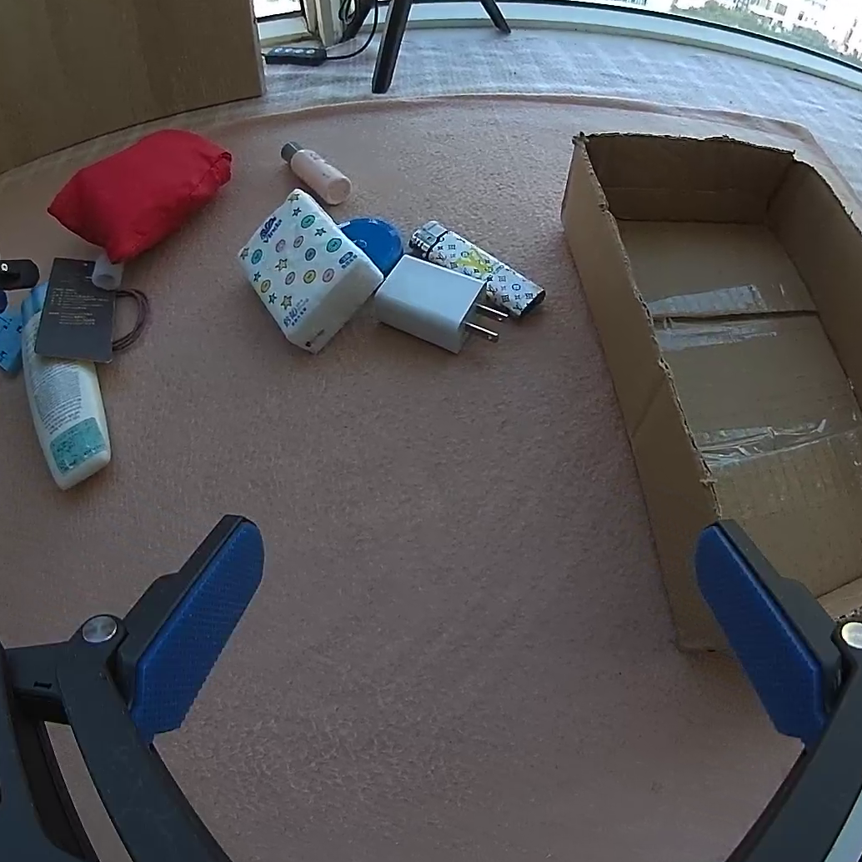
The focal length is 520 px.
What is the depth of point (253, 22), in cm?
33.8
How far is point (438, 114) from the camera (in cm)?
36.7
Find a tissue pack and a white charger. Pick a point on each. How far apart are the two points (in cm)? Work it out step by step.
Tissue pack: pixel (304, 268), depth: about 23.4 cm
White charger: pixel (428, 303), depth: about 24.2 cm
Gap across the image: about 6.2 cm
Depth gap = 24.2 - 23.4 = 0.8 cm
Total distance = sqrt(gap across the image^2 + depth gap^2) = sqrt(6.2^2 + 0.8^2) = 6.3 cm
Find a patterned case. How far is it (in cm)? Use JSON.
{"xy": [482, 274], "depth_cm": 26.9}
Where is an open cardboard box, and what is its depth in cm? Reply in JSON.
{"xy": [650, 328], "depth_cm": 18.8}
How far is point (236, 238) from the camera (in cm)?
29.3
